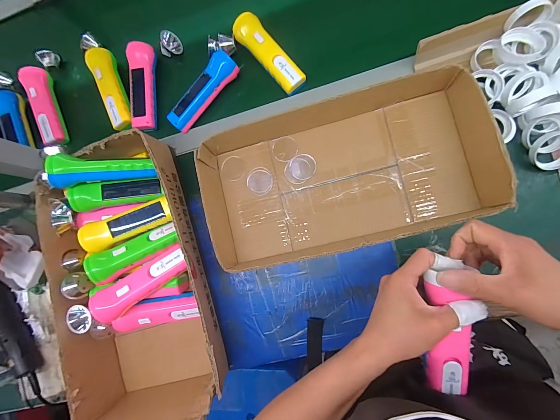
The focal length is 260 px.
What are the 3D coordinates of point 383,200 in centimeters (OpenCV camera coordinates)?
(16.8, -1.5, 42.8)

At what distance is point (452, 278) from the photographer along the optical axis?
262mm

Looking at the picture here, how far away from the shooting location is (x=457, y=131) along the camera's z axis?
0.413m

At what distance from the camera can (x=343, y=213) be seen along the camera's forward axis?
0.439m

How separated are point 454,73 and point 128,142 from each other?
0.504m

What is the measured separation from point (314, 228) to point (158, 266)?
25.5 centimetres

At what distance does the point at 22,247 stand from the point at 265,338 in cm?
47.3

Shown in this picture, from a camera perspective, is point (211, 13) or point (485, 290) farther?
point (211, 13)

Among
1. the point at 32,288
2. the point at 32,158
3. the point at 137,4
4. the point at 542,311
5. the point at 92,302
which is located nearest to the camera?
the point at 542,311

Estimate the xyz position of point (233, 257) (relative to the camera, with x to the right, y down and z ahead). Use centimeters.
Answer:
(-7.8, 8.0, 44.3)

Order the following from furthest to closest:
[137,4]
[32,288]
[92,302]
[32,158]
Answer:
[137,4], [32,288], [32,158], [92,302]

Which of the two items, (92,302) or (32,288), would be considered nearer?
(92,302)

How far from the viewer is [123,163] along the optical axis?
0.419 meters

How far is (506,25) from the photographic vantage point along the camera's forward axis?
0.397 m

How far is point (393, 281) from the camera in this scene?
0.297 meters

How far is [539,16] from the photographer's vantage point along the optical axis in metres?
0.387

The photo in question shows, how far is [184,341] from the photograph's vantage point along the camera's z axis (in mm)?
499

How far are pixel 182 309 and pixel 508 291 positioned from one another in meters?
0.429

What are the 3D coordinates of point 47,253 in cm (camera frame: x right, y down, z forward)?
(-37.8, 7.1, 43.0)

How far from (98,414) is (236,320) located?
0.253 meters

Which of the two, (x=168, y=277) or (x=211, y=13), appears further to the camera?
(x=211, y=13)

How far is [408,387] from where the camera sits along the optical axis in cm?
30.1

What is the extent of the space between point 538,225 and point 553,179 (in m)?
0.072
